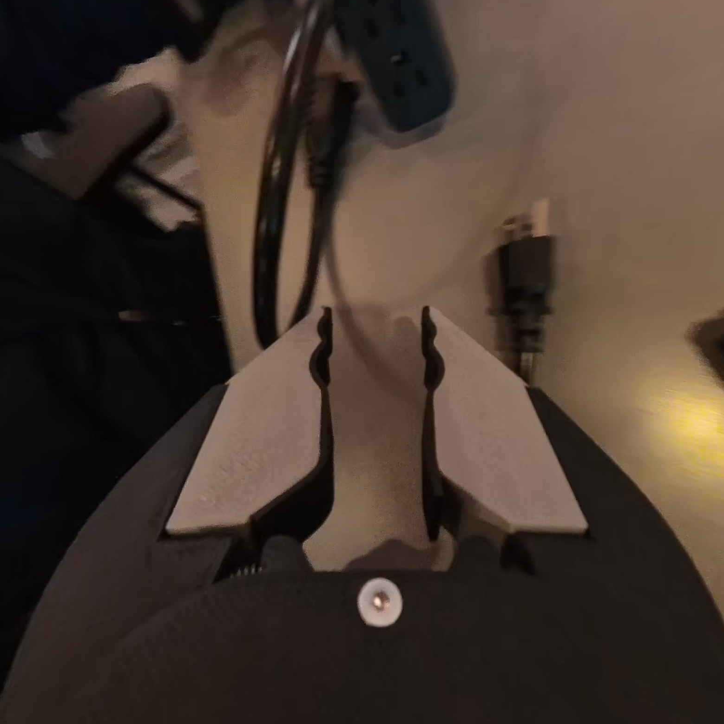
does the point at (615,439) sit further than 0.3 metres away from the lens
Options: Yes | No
No

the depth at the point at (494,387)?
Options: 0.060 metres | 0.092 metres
0.092 metres

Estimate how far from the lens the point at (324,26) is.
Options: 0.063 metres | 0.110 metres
0.110 metres

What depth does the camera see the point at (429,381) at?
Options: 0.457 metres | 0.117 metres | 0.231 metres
0.117 metres

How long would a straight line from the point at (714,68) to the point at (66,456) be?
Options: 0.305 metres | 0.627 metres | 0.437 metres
0.437 metres

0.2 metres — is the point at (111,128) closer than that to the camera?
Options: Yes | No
No

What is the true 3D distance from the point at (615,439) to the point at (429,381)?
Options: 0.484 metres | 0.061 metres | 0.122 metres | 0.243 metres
0.122 metres

